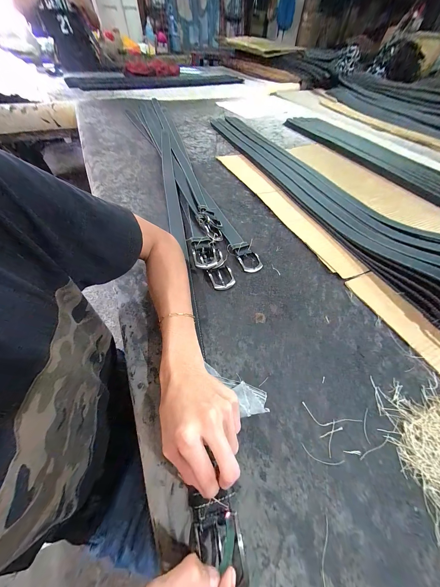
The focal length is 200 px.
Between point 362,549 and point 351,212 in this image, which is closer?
point 362,549

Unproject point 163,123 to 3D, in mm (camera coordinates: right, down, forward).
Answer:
(-245, -738, 863)

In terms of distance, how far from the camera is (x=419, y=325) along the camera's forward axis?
0.341m

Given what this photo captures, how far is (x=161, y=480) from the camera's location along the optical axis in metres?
0.218

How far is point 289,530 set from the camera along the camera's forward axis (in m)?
0.198

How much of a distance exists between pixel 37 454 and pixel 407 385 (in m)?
0.456

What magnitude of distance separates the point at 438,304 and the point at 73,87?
198.2cm

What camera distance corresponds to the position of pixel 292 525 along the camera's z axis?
201 mm

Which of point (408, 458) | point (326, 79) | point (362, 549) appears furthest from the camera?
point (326, 79)

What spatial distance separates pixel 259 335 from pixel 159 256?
0.207 m

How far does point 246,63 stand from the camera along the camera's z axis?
1.645 meters

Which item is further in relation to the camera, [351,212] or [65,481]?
[351,212]

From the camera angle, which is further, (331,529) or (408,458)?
(408,458)

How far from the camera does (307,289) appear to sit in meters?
0.383

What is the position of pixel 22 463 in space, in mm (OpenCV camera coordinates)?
(-177, 152, 178)

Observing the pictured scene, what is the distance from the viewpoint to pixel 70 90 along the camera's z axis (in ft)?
3.921

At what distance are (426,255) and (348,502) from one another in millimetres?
410

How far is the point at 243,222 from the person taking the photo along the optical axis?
1.631ft

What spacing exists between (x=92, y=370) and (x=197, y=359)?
172 mm

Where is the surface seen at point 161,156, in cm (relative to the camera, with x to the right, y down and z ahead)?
(-20.7, -48.0, 69.7)

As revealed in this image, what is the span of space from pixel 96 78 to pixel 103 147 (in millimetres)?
1018

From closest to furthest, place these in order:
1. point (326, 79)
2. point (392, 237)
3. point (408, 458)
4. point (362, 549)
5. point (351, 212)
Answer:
1. point (362, 549)
2. point (408, 458)
3. point (392, 237)
4. point (351, 212)
5. point (326, 79)

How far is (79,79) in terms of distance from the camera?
122.6 centimetres
